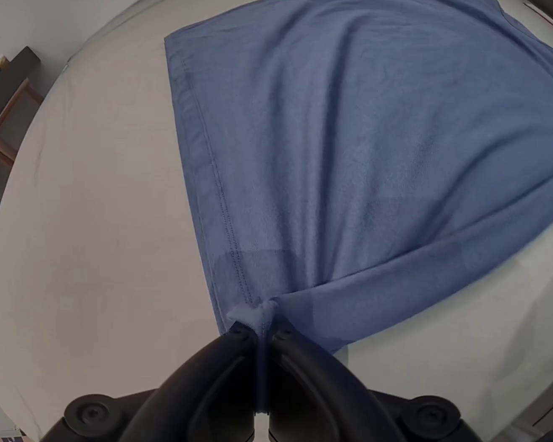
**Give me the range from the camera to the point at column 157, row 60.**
I'd estimate 29.0 cm.

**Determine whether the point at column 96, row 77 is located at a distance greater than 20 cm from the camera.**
yes

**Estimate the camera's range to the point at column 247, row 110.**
19.3 cm or so.

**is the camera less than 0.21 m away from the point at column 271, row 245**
yes

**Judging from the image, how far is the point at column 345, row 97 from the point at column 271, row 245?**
14.2 cm

